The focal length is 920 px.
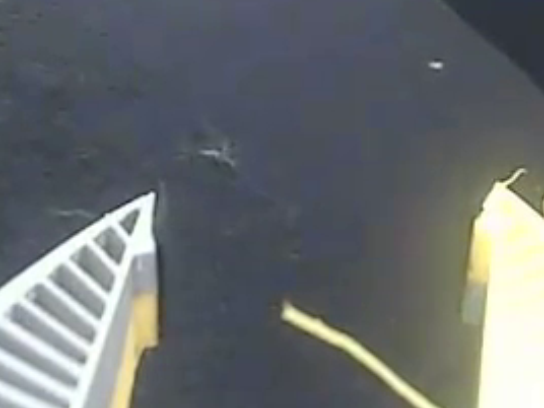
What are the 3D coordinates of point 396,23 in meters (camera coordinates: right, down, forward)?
(0.059, -0.084, 0.425)

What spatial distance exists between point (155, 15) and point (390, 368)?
0.153m

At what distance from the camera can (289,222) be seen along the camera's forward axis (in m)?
0.313

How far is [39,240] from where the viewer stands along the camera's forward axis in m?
0.259

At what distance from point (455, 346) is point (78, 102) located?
150mm

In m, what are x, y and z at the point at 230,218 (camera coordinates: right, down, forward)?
(-0.013, 0.004, 0.300)

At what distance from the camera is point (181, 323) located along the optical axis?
0.878 ft

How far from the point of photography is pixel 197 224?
292 millimetres

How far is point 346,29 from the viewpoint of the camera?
401 mm

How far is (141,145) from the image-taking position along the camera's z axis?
29.9cm

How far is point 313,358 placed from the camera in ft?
0.937

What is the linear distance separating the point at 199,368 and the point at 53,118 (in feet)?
0.293

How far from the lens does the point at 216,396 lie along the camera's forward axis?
260 millimetres

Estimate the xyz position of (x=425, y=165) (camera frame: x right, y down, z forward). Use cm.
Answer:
(6.2, -1.5, 37.2)

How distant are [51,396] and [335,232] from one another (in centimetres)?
23.0

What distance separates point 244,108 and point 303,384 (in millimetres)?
105

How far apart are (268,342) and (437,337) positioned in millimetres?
68

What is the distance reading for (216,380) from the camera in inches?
10.36
